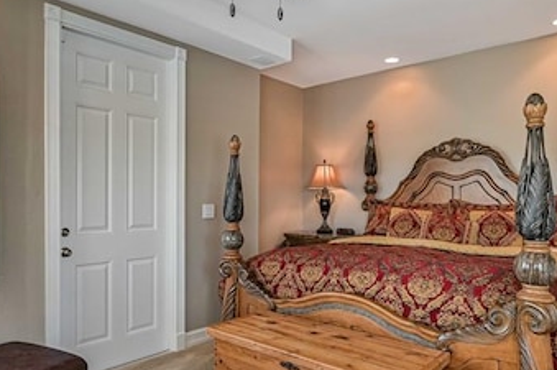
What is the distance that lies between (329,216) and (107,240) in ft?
9.12

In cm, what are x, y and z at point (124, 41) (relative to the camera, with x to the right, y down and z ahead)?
(-115, -104, 326)

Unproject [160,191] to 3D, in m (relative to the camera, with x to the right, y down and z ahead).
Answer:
(-0.98, 0.06, 3.58)

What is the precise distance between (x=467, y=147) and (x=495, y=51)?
90 centimetres

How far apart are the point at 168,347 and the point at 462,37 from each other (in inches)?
144

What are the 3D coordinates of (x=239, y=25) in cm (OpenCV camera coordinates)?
(-32, -125, 353)

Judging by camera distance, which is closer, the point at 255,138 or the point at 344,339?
the point at 344,339

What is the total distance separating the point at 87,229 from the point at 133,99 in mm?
1047

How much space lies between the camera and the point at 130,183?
3.35m

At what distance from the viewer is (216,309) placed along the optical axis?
396 cm

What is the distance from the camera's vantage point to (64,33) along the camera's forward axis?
297cm

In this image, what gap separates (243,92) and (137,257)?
6.14 feet

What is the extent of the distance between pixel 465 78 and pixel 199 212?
2.86 m

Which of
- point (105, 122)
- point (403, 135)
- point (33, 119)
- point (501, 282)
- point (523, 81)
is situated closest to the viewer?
point (501, 282)

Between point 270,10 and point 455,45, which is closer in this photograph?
point 270,10

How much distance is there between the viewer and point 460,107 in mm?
4346

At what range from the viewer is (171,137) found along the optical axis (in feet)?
11.7

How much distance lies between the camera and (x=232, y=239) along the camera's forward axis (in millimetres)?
3207

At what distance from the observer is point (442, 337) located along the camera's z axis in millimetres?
2163

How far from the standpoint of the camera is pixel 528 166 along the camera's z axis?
201 centimetres

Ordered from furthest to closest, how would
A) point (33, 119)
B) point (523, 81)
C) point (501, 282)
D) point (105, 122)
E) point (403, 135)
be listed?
point (403, 135), point (523, 81), point (105, 122), point (33, 119), point (501, 282)

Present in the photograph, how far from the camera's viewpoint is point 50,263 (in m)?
2.73

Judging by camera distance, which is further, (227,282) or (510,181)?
(510,181)
